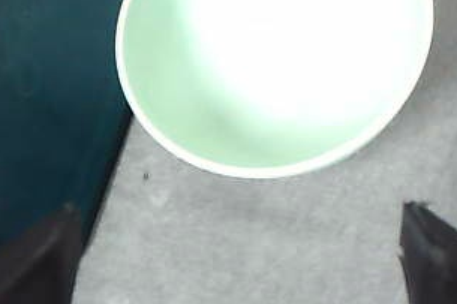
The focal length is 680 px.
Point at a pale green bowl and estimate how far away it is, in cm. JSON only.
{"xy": [273, 39], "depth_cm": 34.3}
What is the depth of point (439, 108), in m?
0.307
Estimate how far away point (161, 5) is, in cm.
32.4
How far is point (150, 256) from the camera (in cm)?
31.5
